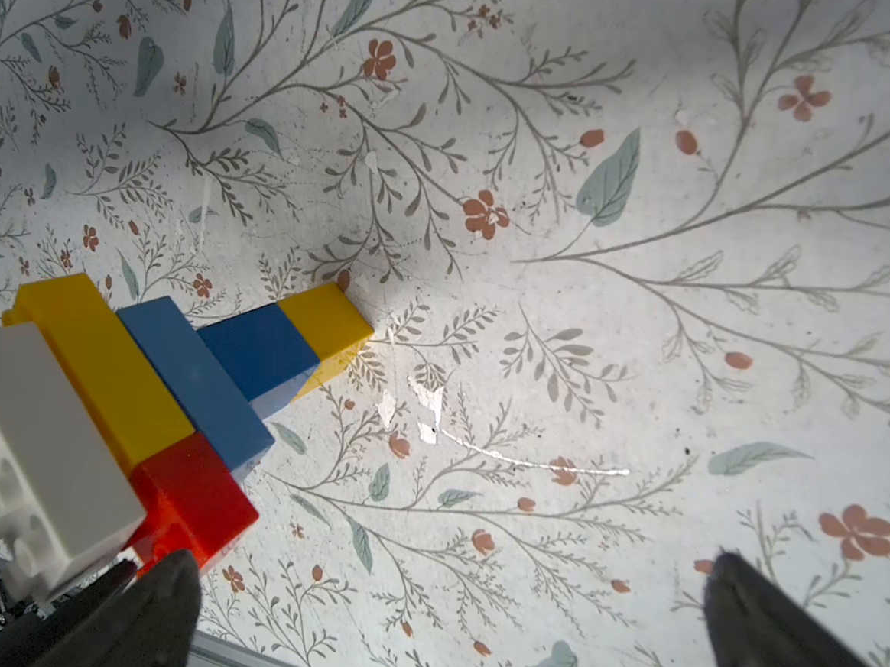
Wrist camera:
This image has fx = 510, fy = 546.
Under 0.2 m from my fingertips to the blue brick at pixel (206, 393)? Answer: Yes
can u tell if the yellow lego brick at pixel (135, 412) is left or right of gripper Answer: Should be left.
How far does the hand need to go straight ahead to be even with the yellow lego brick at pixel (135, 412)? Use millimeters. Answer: Close to 57 mm.
